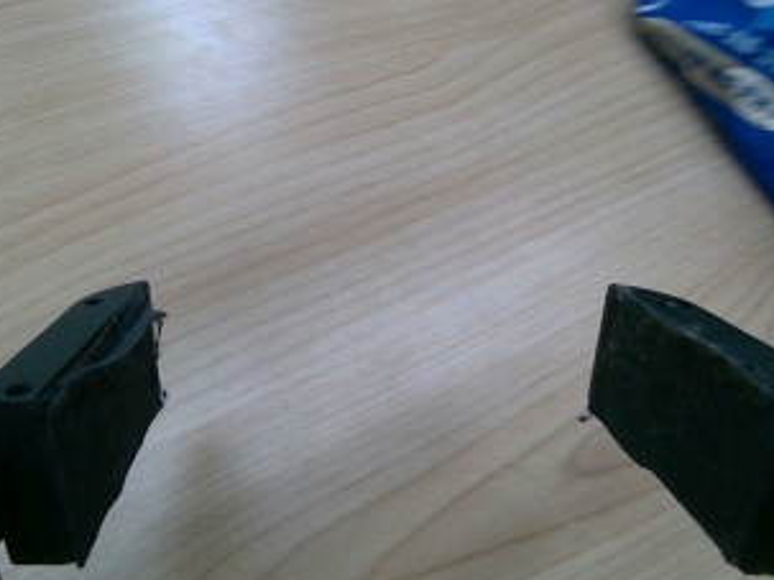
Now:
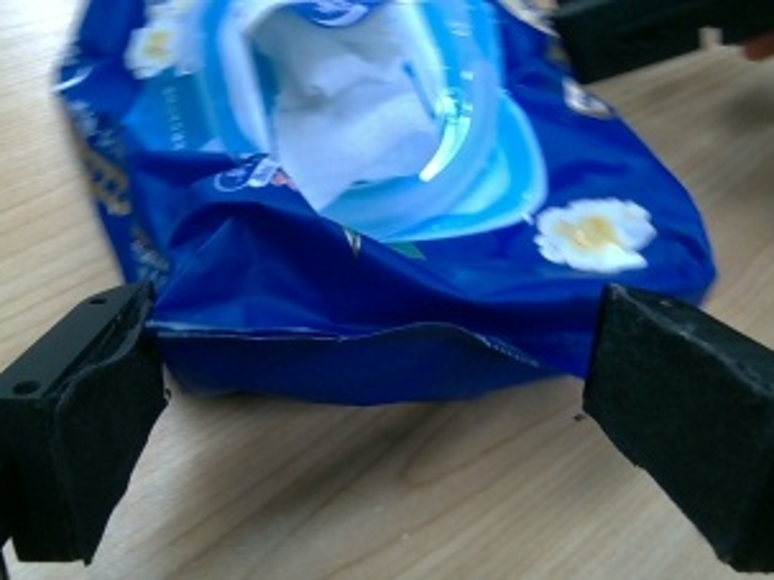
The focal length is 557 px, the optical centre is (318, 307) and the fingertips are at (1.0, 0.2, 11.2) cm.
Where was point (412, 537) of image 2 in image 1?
[579, 525]
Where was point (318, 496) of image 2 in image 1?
[482, 470]
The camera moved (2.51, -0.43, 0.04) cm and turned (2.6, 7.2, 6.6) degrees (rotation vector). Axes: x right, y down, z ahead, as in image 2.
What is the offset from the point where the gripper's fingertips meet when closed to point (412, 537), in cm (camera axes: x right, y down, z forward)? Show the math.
Same point in image 1: (579, 525)
Lens distortion: small
Without the rotation = (579, 525) rotated by (-2.6, -7.2, -6.6) degrees = (525, 516)
Disparity in x = 525 - 412 = 113 px
Pixels from centre = 525 - 318 = 207 px
Depth = (focal length × move right - pixels from centre × move ahead) / disparity = (557 × 2.51 - 207 × 0.04) / 113 = (1398.07 - 8.28) / 113 = 1389.79 / 113 = 12.3 cm
Right of the camera = (x - centre x) × depth / focal length = (412 - 318) × 12.3 / 557 = 2.1 cm
Down from the camera = (y - centre y) × depth / focal length = (537 - 307) × 12.3 / 557 = 5.1 cm
Offset = (right, down, depth) - fingertips = (2.1, 5.1, 12.3) - (1.0, 0.2, 11.2) = (1.1, 4.9, 1.1) cm
Between the fingers? no
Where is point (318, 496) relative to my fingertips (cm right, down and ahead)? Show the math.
Same point in image 1: (482, 470)
Lens distortion: small
Without the rotation = (482, 470) rotated by (-2.6, -7.2, -6.6) degrees = (429, 477)
Disparity in x = 429 - 318 = 111 px
Pixels from centre = 429 - 318 = 111 px
Depth = (focal length × move right - pixels from centre × move ahead) / disparity = (557 × 2.51 - 111 × 0.04) / 111 = (1398.07 - 4.44) / 111 = 1393.63 / 111 = 12.6 cm
Right of the camera = (x - centre x) × depth / focal length = (318 - 318) × 12.6 / 557 = 0.0 cm
Down from the camera = (y - centre y) × depth / focal length = (496 - 307) × 12.6 / 557 = 4.3 cm
Offset = (right, down, depth) - fingertips = (0.0, 4.3, 12.6) - (1.0, 0.2, 11.2) = (-1.0, 4.1, 1.4) cm
Between the fingers? no
